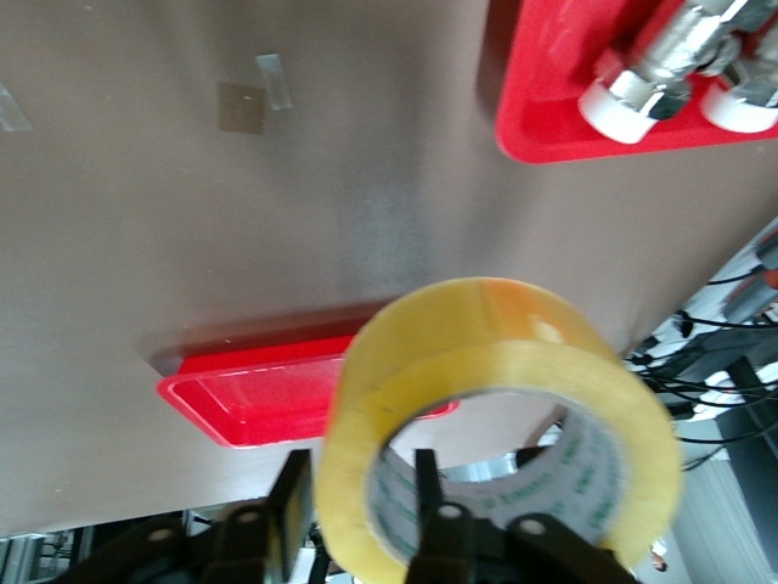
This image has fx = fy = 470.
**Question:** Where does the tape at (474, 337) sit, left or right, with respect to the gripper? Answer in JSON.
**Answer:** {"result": "right"}

